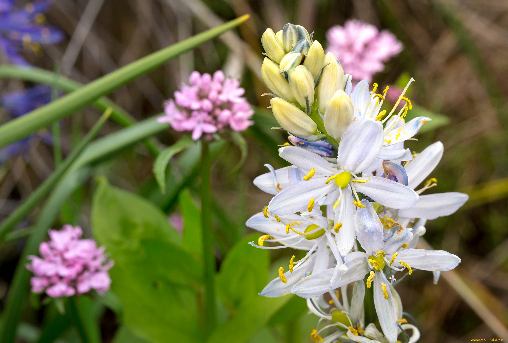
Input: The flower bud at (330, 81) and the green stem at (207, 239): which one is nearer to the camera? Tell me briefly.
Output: The flower bud is closest.
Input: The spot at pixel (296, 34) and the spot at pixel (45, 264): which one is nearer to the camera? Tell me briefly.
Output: The spot at pixel (296, 34) is closest.
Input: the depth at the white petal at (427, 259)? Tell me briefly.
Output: The camera is 13.2 cm from the white petal at (427, 259).
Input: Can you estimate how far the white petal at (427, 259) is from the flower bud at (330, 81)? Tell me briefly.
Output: Looks like 4.8 cm.
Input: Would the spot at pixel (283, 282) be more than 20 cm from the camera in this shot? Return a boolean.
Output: False
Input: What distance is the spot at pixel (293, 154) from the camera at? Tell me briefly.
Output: Depth: 13.2 cm.
